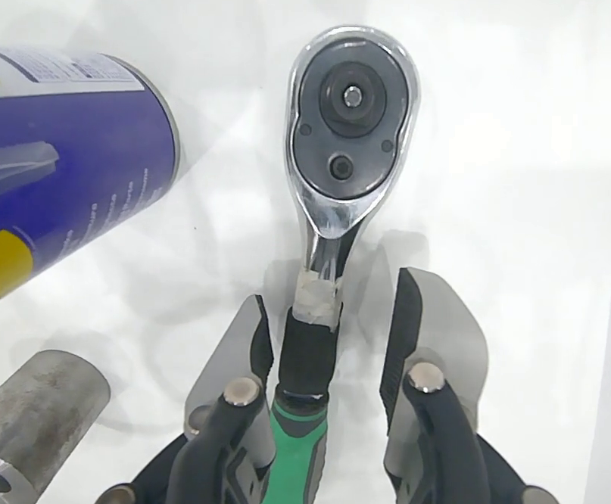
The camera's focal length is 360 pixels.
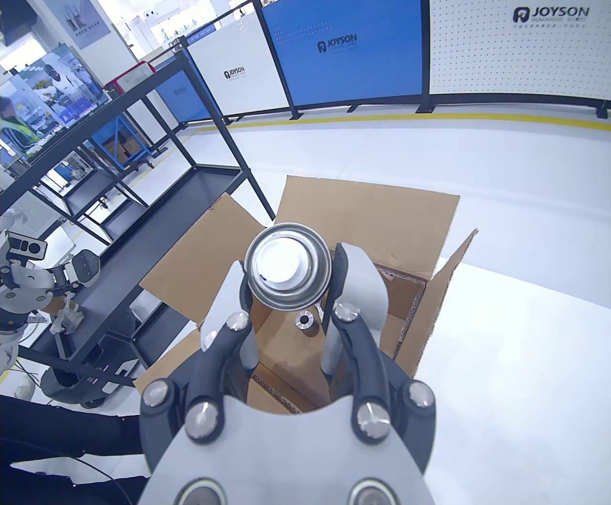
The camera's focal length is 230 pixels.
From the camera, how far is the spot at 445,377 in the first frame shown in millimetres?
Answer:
81 mm
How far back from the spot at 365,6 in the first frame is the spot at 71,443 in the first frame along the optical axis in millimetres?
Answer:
51 mm
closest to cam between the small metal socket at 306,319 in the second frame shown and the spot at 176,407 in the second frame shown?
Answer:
The spot at 176,407 in the second frame shown
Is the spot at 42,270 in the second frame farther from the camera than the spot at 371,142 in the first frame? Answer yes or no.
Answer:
Yes
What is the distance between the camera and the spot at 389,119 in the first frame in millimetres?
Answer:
87 mm
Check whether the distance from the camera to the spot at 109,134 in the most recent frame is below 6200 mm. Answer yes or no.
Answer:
Yes
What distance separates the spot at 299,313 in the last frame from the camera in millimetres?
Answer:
480 mm
